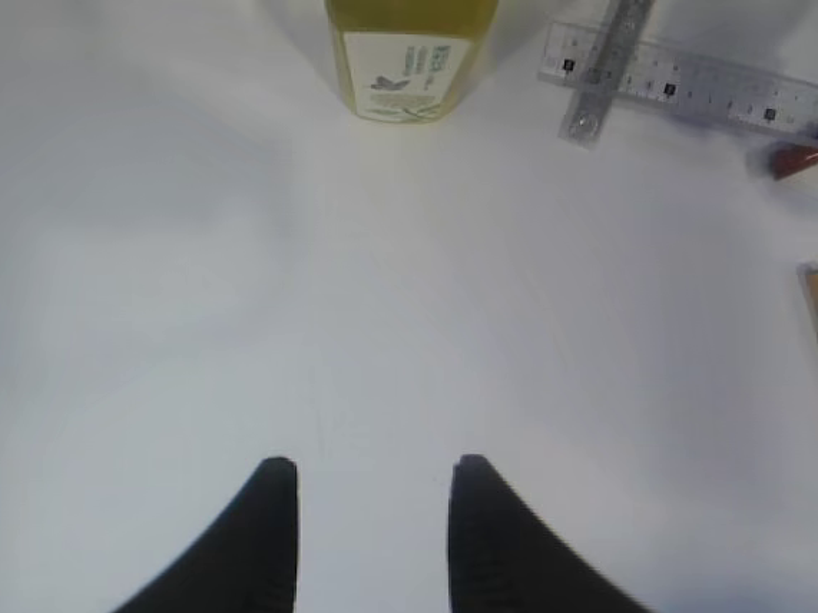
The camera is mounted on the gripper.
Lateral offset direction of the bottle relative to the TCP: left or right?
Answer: right
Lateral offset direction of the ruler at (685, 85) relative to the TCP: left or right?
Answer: right
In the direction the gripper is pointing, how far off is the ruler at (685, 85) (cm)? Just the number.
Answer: 27.6
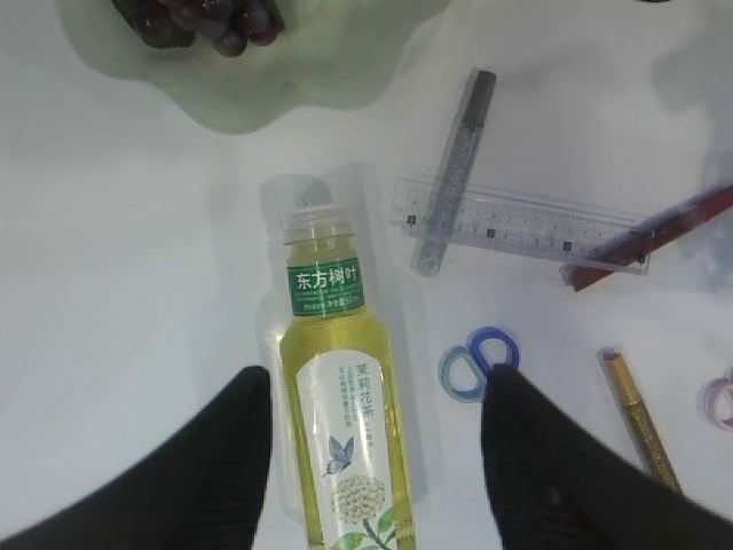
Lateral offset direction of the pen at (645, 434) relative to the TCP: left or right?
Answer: right
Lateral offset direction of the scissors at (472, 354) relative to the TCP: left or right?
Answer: right
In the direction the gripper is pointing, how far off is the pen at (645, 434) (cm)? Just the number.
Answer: 20.2
